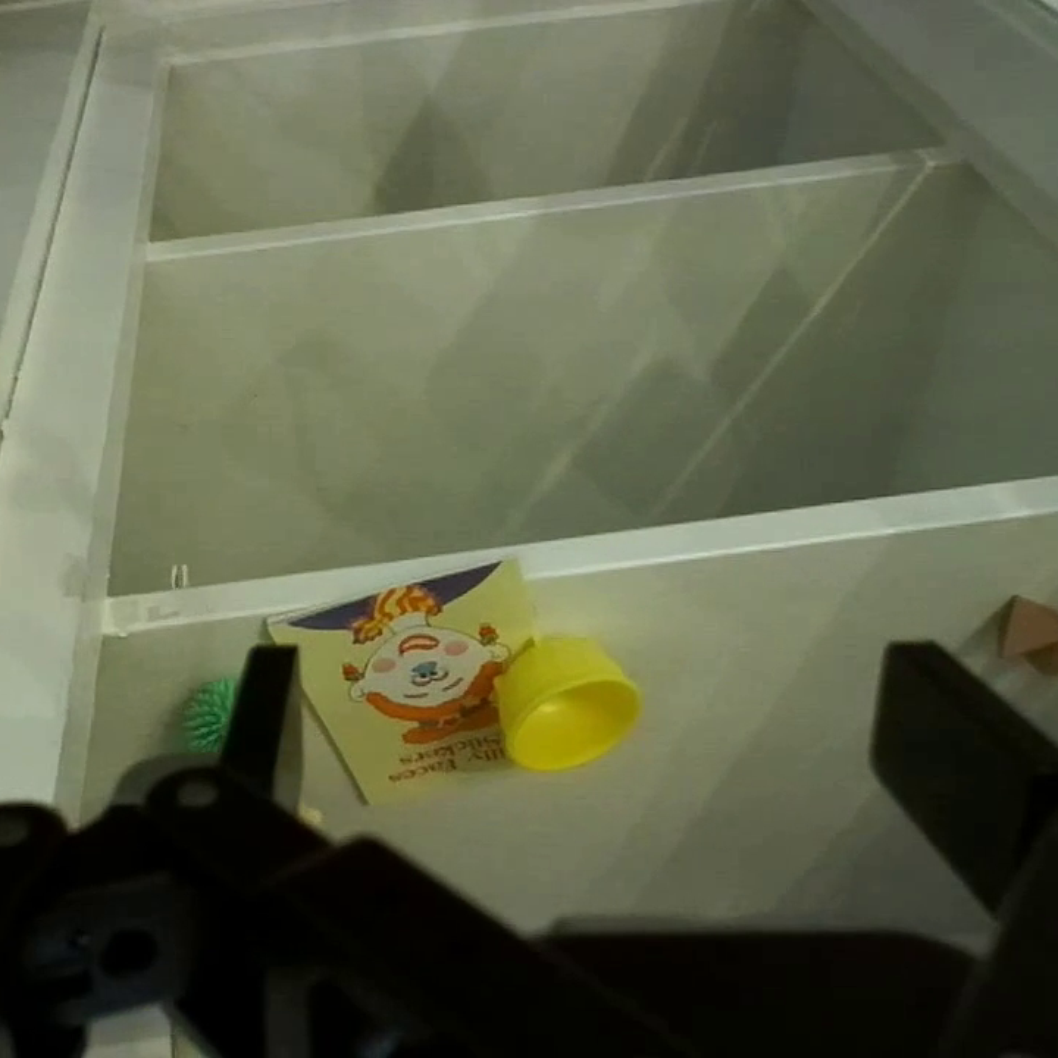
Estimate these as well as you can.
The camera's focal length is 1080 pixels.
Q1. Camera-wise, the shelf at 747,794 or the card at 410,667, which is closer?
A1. The card, I think.

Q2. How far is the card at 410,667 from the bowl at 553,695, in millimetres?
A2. Looks like 65 mm.

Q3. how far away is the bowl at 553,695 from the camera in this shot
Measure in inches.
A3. 16.7 in.

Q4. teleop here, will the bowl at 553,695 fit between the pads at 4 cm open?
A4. no

